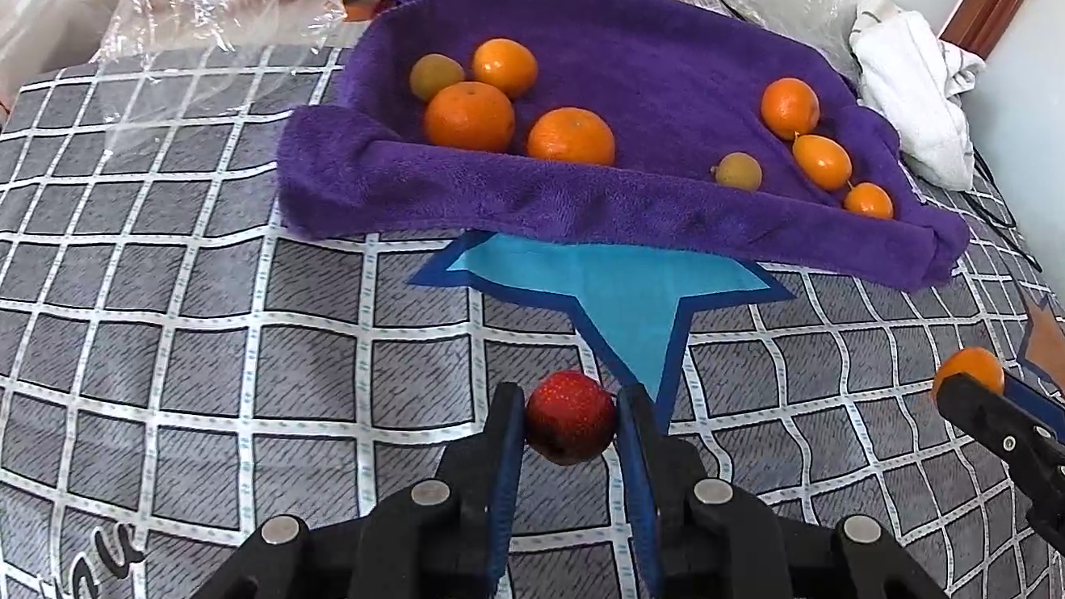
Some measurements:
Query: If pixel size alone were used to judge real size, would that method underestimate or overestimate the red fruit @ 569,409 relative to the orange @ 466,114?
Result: overestimate
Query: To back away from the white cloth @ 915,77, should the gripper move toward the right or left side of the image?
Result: left
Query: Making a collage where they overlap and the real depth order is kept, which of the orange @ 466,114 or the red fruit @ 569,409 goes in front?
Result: the red fruit
